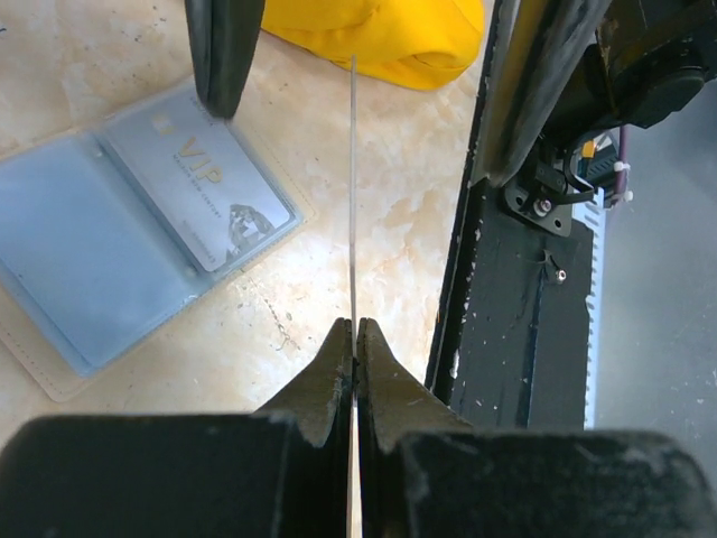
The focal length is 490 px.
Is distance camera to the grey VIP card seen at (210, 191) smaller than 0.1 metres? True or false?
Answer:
False
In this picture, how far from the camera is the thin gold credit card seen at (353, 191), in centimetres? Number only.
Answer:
30.3
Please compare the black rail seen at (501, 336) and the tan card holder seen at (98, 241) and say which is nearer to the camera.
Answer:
tan card holder
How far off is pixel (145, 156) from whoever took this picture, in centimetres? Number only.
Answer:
23.5
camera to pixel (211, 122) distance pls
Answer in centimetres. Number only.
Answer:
25.3
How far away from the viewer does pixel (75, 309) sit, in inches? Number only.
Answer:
8.0
